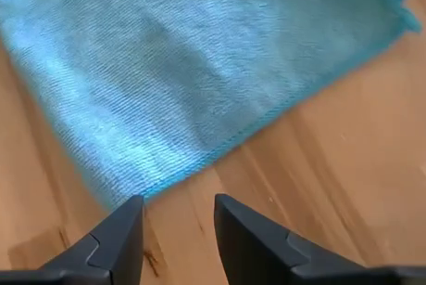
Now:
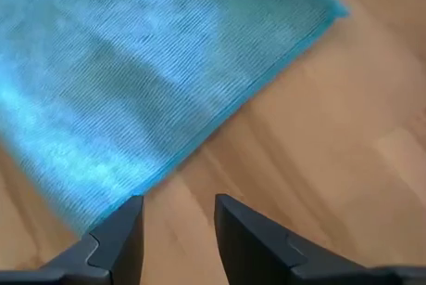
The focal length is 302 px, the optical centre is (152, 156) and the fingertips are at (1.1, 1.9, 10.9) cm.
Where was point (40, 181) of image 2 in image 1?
[77, 154]
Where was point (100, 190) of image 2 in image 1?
[137, 172]
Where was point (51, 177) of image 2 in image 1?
[89, 152]
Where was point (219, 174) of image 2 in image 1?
[256, 173]
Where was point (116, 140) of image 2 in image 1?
[157, 124]
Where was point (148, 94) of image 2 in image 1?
[196, 83]
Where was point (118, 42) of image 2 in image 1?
[172, 26]
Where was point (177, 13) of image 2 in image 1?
[237, 5]
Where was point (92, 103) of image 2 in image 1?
[137, 84]
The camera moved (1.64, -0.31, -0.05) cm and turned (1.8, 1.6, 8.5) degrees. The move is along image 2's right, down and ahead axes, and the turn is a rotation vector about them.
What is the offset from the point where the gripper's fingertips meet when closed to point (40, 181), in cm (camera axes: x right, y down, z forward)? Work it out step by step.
Same point in image 1: (77, 154)
Lens distortion: small
Corrected for the turn = (77, 154) rotated by (-1.8, -1.6, -8.5) degrees = (69, 175)
Parallax in x = 69 - 40 = 29 px
Pixels from centre = 69 - 152 = -83 px
Depth = (focal length × move right - pixels from centre × move ahead) / parallax = (302 × 1.64 - (-83) × (-0.05)) / 29 = (495.28 - 4.15) / 29 = 491.13 / 29 = 16.9 cm
Right of the camera = (x - centre x) × depth / focal length = (40 - 152) × 16.9 / 302 = -6.3 cm
Down from the camera = (y - centre y) × depth / focal length = (181 - 156) × 16.9 / 302 = 1.4 cm
Offset = (right, down, depth) - fingertips = (-6.3, 1.4, 16.9) - (1.1, 1.9, 10.9) = (-7.4, -0.5, 6.0) cm
Is that point where the fingertips would close? no
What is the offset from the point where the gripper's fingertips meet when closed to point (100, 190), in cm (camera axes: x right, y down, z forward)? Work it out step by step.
Same point in image 1: (137, 172)
Lens distortion: small
Corrected for the turn = (137, 172) rotated by (-1.8, -1.6, -8.5) degrees = (132, 184)
Parallax in x = 132 - 100 = 32 px
Pixels from centre = 132 - 152 = -20 px
Depth = (focal length × move right - pixels from centre × move ahead) / parallax = (302 × 1.64 - (-20) × (-0.05)) / 32 = (495.28 - 1) / 32 = 494.28 / 32 = 15.4 cm
Right of the camera = (x - centre x) × depth / focal length = (100 - 152) × 15.4 / 302 = -2.7 cm
Down from the camera = (y - centre y) × depth / focal length = (190 - 156) × 15.4 / 302 = 1.7 cm
Offset = (right, down, depth) - fingertips = (-2.7, 1.7, 15.4) - (1.1, 1.9, 10.9) = (-3.8, -0.2, 4.5) cm
Is that point where the fingertips would close? no
